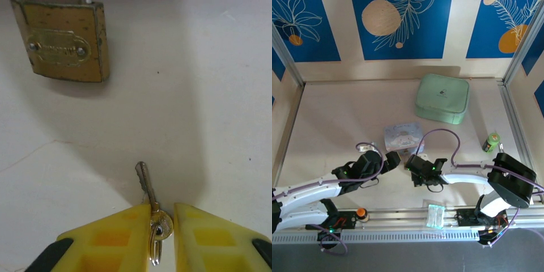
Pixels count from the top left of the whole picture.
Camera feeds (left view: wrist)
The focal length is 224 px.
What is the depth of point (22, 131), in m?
0.10
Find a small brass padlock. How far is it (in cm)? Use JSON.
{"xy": [64, 48], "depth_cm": 7.5}
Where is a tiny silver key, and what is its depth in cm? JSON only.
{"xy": [147, 184], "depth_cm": 9.4}
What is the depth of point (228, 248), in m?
0.06
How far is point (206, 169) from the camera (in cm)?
8.9
